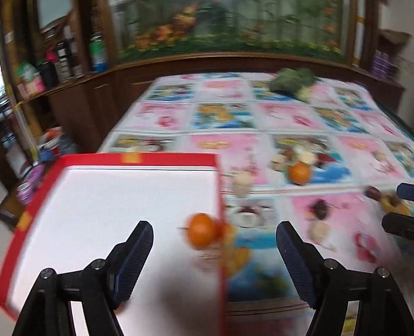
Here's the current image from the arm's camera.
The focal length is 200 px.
How much more remote from the camera is the red-rimmed tray at [126, 159] than the spot at [155, 231]?
2.7 inches

How much more remote from the camera is the spot at [248, 148] than the spot at [218, 240]?
5.5 inches

How much more remote from the camera is the spot at [365, 78] than the table at [340, 223]?
33.2 inches

How much more remote from the camera is the spot at [316, 211] than the spot at [225, 297]?
2.5 inches

Tell me how far it is between the table at [340, 223] and the red-rimmed tray at [126, 159].
11.7 inches

